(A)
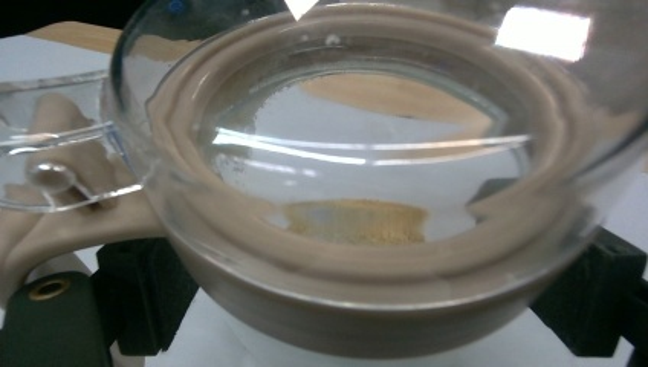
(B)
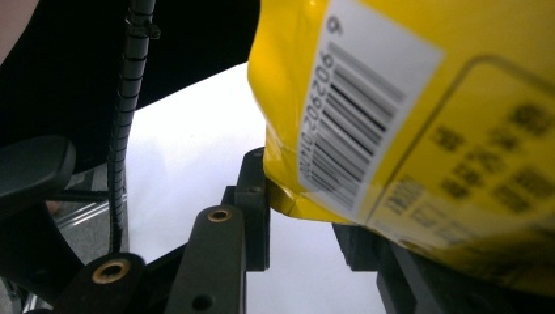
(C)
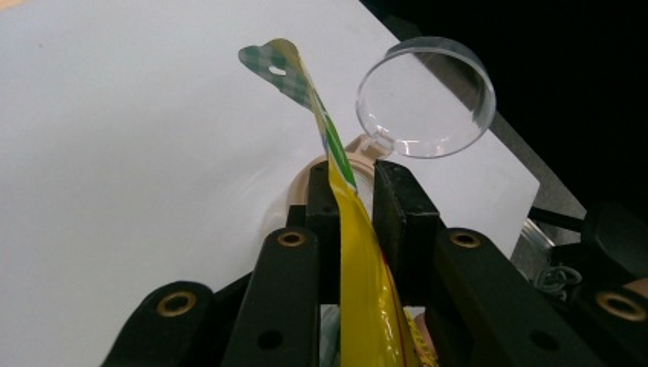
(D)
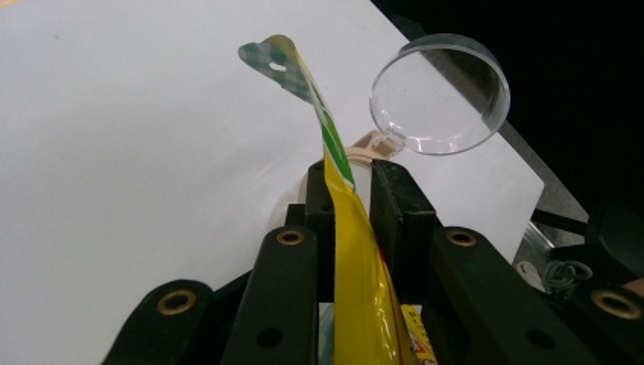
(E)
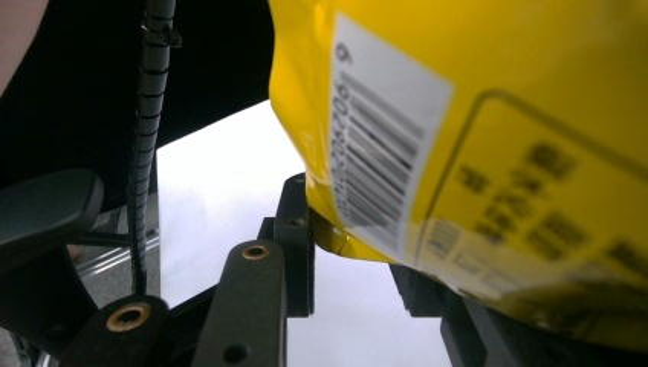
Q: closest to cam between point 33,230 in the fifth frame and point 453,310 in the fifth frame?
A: point 453,310 in the fifth frame
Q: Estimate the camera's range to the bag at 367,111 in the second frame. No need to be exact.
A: 5 centimeters
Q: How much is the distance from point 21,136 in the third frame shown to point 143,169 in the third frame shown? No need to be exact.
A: 8 centimeters
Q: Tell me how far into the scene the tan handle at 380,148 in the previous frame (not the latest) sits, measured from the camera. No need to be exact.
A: 24 centimeters
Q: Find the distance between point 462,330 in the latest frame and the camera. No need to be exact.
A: 7 centimeters
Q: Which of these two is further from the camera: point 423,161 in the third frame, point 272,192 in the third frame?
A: point 423,161 in the third frame
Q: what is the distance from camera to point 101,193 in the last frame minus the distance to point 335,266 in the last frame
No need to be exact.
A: 5 centimeters
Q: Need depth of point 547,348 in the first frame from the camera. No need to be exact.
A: 13 centimeters
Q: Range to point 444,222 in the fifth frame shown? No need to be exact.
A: 5 centimeters
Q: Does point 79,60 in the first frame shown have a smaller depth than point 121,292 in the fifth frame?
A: yep
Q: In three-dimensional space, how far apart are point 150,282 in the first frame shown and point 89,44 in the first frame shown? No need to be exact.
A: 46 centimeters
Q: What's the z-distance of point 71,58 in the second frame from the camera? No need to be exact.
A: 80 centimeters
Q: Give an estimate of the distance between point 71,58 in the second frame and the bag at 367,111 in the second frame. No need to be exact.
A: 100 centimeters
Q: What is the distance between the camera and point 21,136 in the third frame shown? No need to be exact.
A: 24 centimeters
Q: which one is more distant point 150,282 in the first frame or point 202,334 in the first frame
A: point 202,334 in the first frame
